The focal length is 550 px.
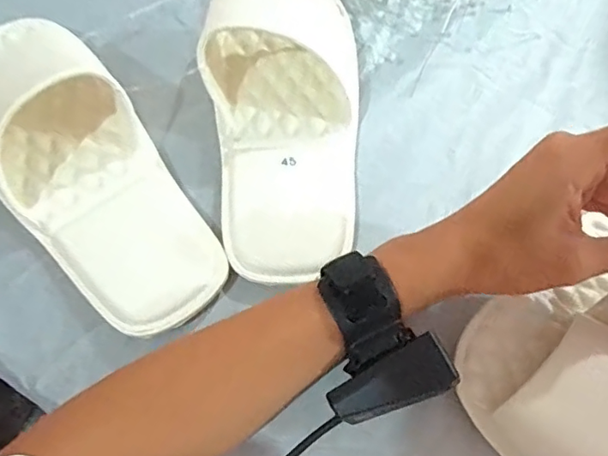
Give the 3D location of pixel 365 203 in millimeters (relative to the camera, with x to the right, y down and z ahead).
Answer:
(44, -14, 386)

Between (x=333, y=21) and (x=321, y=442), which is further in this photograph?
(x=333, y=21)

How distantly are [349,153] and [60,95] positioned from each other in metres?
0.21

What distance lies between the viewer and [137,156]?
40.0 cm

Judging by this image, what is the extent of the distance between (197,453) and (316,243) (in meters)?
0.14

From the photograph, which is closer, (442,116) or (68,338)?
(68,338)

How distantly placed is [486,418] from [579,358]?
0.200ft

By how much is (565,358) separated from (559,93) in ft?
0.75

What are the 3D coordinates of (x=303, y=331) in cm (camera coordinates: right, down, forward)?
(0.1, 5.6, 28.6)

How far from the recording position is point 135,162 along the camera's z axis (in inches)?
15.65

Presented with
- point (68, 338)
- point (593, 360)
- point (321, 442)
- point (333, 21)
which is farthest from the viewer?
point (333, 21)

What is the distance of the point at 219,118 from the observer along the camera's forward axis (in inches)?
16.19

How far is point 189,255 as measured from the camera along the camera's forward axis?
1.174ft

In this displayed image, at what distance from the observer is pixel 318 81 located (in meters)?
0.42

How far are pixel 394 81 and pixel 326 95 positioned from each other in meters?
0.06

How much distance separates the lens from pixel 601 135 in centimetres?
26.0

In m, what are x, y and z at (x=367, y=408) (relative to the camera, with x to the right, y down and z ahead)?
(0.036, 0.101, 0.291)

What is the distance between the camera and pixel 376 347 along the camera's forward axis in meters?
0.29

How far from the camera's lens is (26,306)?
1.214 ft

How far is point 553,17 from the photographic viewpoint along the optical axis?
468mm

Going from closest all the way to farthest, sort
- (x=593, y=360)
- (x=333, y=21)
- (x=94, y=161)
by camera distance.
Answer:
(x=593, y=360) → (x=94, y=161) → (x=333, y=21)

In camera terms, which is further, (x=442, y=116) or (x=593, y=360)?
(x=442, y=116)

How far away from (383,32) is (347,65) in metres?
0.06
